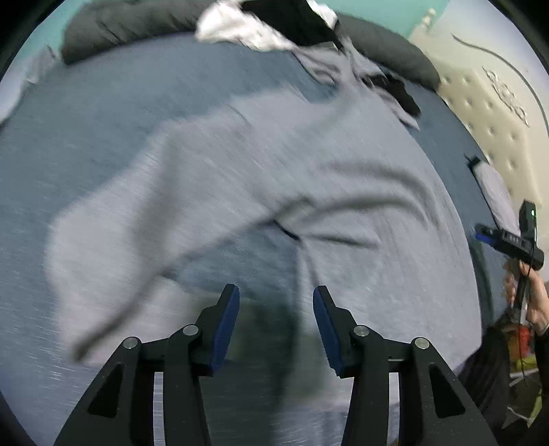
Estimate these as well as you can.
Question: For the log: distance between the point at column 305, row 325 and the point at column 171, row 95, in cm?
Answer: Approx. 40.0 cm

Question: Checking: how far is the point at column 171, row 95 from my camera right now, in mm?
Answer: Approx. 274 mm

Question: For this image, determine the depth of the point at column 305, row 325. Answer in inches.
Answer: Approx. 7.4 in

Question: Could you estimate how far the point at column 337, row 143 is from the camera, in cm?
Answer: Approx. 28.6 cm

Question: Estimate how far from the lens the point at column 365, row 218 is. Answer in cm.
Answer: Approx. 24.7 cm

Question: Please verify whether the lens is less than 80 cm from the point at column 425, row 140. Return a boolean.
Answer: True

